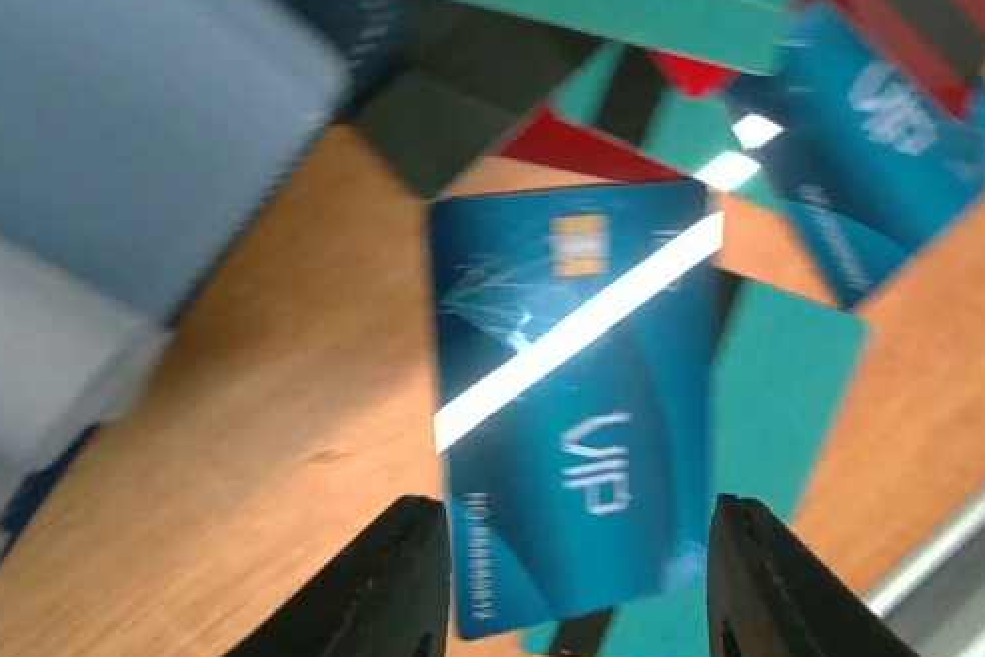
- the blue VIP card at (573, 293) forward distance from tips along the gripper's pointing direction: 0.053 m
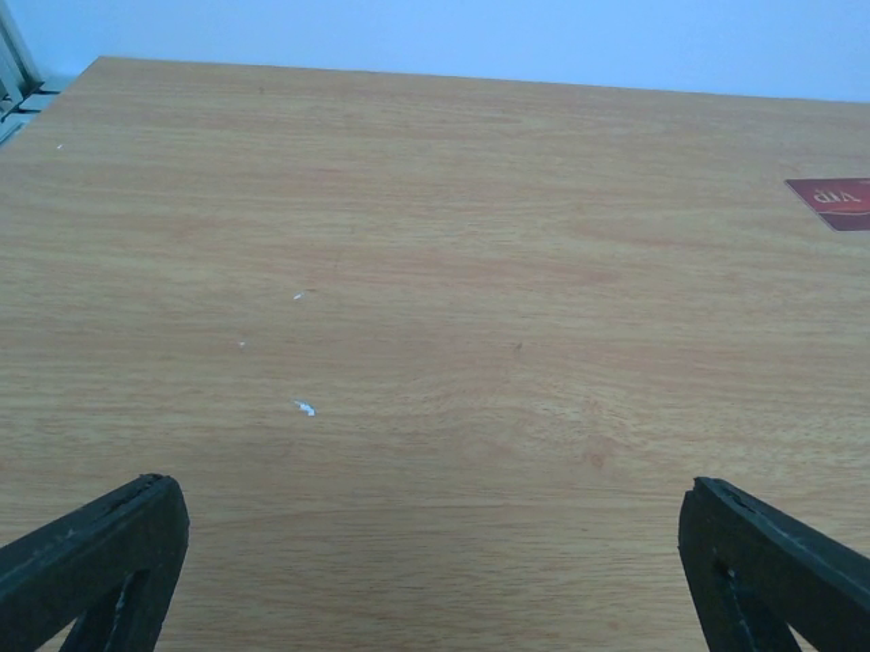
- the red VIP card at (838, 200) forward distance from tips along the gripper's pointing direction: 0.259 m
